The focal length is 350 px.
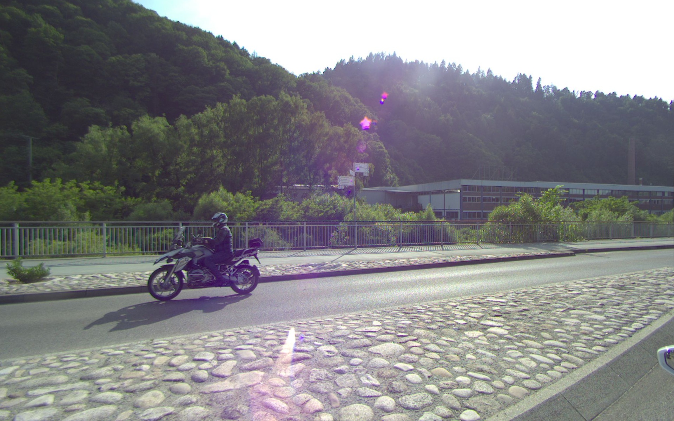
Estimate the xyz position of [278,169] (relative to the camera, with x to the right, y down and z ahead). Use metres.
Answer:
(-12.81, -8.83, 73.13)

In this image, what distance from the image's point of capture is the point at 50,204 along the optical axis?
3720 centimetres

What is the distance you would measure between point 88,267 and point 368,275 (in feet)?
26.1

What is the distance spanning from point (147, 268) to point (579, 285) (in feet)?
35.1

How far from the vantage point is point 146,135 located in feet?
209

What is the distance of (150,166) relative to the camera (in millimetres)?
64247

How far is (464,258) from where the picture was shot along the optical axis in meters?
12.7

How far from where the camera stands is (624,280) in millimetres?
7538

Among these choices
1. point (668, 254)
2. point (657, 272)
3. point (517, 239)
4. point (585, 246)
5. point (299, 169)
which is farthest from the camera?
point (299, 169)

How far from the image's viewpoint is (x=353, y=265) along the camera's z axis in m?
10.7

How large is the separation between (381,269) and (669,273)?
24.3ft

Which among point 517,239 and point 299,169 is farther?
point 299,169

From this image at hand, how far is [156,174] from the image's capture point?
6732cm

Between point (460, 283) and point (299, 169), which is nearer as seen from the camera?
point (460, 283)

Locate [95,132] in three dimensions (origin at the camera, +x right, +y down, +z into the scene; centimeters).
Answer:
(-4602, -1455, 6514)

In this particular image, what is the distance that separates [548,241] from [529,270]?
1057 cm

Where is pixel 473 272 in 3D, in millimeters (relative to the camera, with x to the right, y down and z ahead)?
(3992, 1700, 10299)

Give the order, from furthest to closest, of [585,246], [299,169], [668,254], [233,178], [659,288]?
[299,169] → [233,178] → [585,246] → [668,254] → [659,288]

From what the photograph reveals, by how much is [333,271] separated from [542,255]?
33.5ft

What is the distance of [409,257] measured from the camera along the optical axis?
12641mm

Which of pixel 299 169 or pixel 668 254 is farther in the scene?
pixel 299 169

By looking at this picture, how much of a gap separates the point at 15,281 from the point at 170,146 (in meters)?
62.6

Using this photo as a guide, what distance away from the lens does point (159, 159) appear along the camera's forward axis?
65363mm
